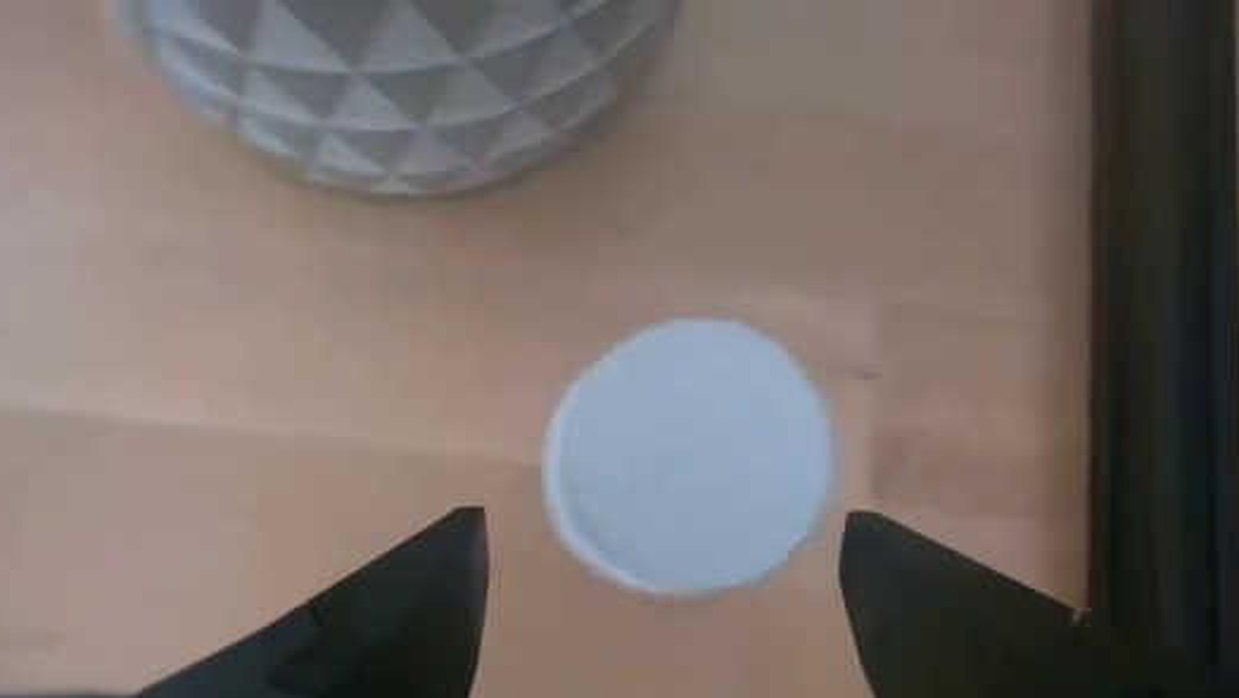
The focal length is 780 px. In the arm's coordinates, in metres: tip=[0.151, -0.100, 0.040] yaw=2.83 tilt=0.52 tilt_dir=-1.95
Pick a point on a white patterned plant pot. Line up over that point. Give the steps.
White patterned plant pot: at (402, 86)
Going straight down, the gripper lands at: (672, 560)
Offset right in the image ≈ -0.043 m
Offset up in the image ≈ 0.078 m
Image right, in the arm's axes = (cos(yaw), sin(yaw)) = (cos(2.83), sin(2.83)) = (-0.952, 0.307)
Image up, in the arm's axes = (-sin(yaw), cos(yaw)) = (-0.307, -0.952)
Move = offset right × image right + offset up × image up = -0.043 × (-0.952, 0.307) + 0.078 × (-0.307, -0.952) = (0.017, -0.087) m
Goal = tip + move = (0.151, -0.100) + (0.017, -0.087) = (0.168, -0.187) m
Distance to move = √(0.017² + (-0.087)²) = 0.089 m
Lined up before the move (within 0.02 m)? 0.089 ≥ 0.02, so no
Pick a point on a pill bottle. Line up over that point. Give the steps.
Pill bottle: at (691, 457)
Going straight down, the gripper lands at: (672, 560)
Offset right in the image ≈ 0.001 m
Offset up in the image ≈ 0.013 m
Image right, in the arm's axes = (cos(yaw), sin(yaw)) = (cos(2.83), sin(2.83)) = (-0.952, 0.307)
Image up, in the arm's axes = (-sin(yaw), cos(yaw)) = (-0.307, -0.952)
Move = offset right × image right + offset up × image up = 0.001 × (-0.952, 0.307) + 0.013 × (-0.307, -0.952) = (-0.005, -0.012) m
Goal = tip + move = (0.151, -0.100) + (-0.005, -0.012) = (0.146, -0.112) m
Distance to move = √((-0.005)² + (-0.012)²) = 0.013 m
Lined up before the move (within 0.02 m)? 0.013 < 0.02, so yes
